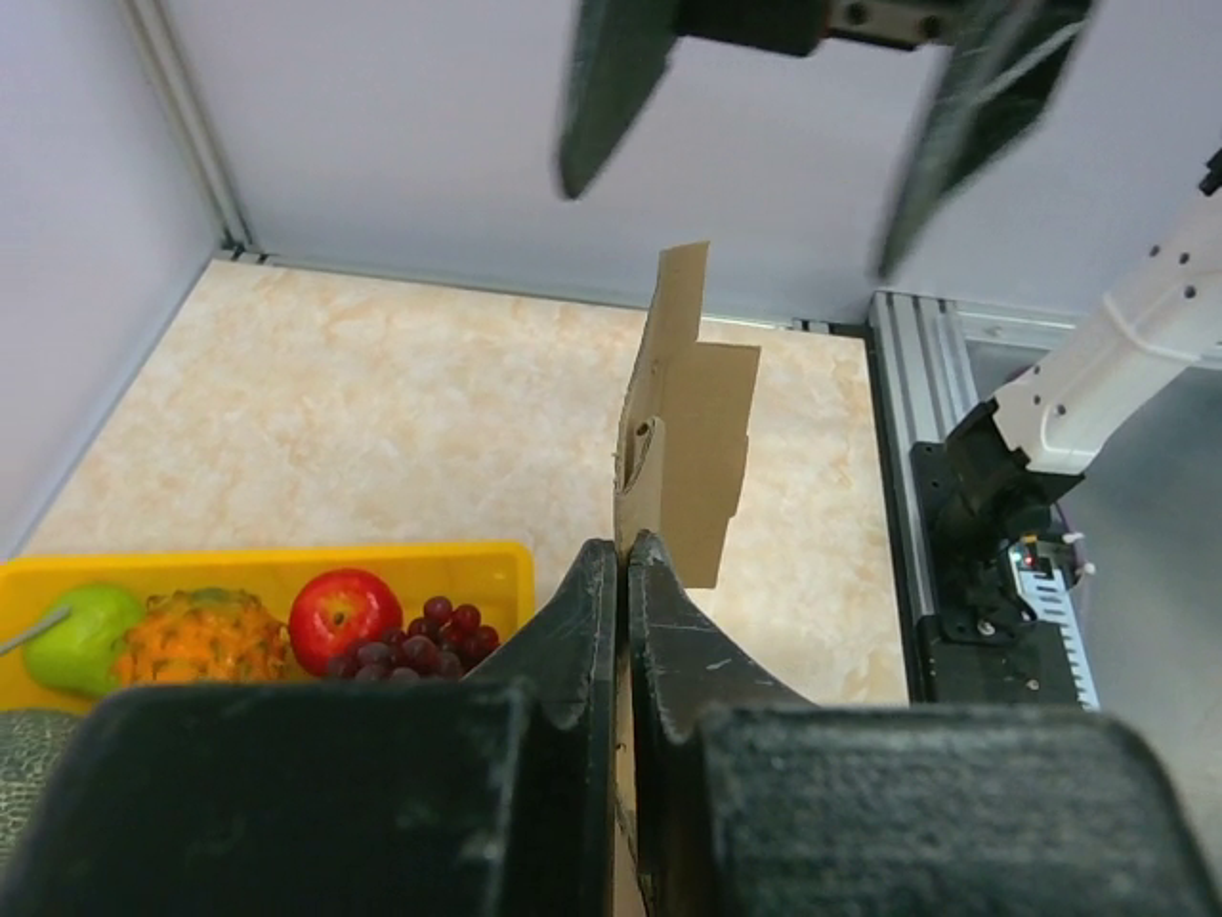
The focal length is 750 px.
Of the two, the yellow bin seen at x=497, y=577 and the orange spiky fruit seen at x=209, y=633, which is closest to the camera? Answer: the orange spiky fruit
